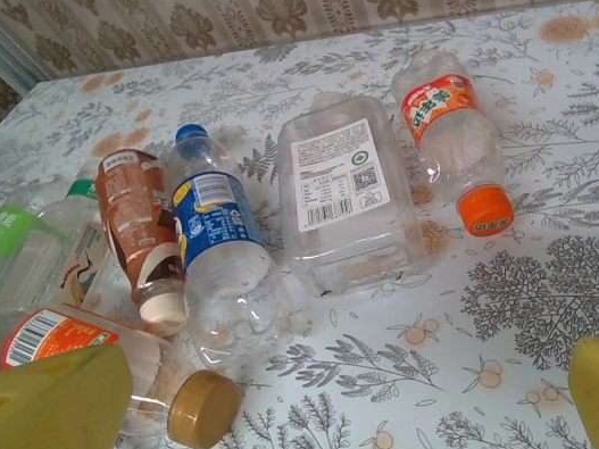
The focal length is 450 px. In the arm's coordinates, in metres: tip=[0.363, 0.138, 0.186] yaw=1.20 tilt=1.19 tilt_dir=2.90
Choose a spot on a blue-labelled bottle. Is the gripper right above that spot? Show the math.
Blue-labelled bottle: at (217, 229)
Where the gripper would land: below the picture
Error right in the picture ≈ -0.123 m
Error up in the picture ≈ 0.143 m
Picture right, in the arm's axes = (cos(yaw), sin(yaw)) = (cos(1.20), sin(1.20)) = (0.362, 0.932)
Picture up, in the arm's axes = (-sin(yaw), cos(yaw)) = (-0.932, 0.362)
Move = error right × picture right + error up × picture up = -0.123 × (0.362, 0.932) + 0.143 × (-0.932, 0.362) = (-0.178, -0.063) m
Target = tip + move = (0.363, 0.138) + (-0.178, -0.063) = (0.185, 0.075) m
Length of the move = √((-0.178)² + (-0.063)²) = 0.189 m
Lined up (within 0.02 m)? 0.189 ≥ 0.02, so no
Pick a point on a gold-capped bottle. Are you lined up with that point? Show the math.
Gold-capped bottle: at (148, 381)
Where the gripper would land: below the picture
Error right in the picture ≈ -0.170 m
Error up in the picture ≈ 0.059 m
Picture right, in the arm's axes = (cos(yaw), sin(yaw)) = (cos(1.20), sin(1.20)) = (0.362, 0.932)
Picture up, in the arm's axes = (-sin(yaw), cos(yaw)) = (-0.932, 0.362)
Move = error right × picture right + error up × picture up = -0.170 × (0.362, 0.932) + 0.059 × (-0.932, 0.362) = (-0.117, -0.137) m
Target = tip + move = (0.363, 0.138) + (-0.117, -0.137) = (0.246, 0.001) m
Length of the move = √((-0.117)² + (-0.137)²) = 0.180 m
Lined up (within 0.02 m)? 0.180 ≥ 0.02, so no
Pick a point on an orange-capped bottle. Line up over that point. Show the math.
Orange-capped bottle: at (449, 131)
Where the gripper would land: below the picture
Error right in the picture ≈ 0.036 m
Error up in the picture ≈ 0.181 m
Picture right, in the arm's axes = (cos(yaw), sin(yaw)) = (cos(1.20), sin(1.20)) = (0.362, 0.932)
Picture up, in the arm's axes = (-sin(yaw), cos(yaw)) = (-0.932, 0.362)
Move = error right × picture right + error up × picture up = 0.036 × (0.362, 0.932) + 0.181 × (-0.932, 0.362) = (-0.156, 0.099) m
Target = tip + move = (0.363, 0.138) + (-0.156, 0.099) = (0.207, 0.237) m
Length of the move = √((-0.156)² + 0.099²) = 0.185 m
Lined up before the move (within 0.02 m)? 0.185 ≥ 0.02, so no
